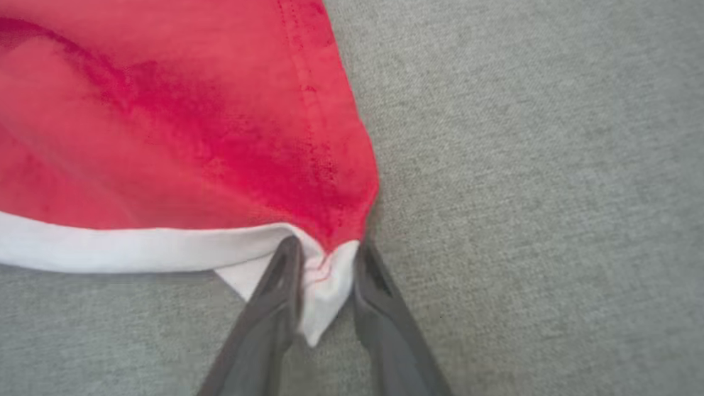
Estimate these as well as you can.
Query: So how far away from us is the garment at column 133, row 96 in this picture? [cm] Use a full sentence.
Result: The garment at column 133, row 96 lies at roughly 12.8 cm from the camera.
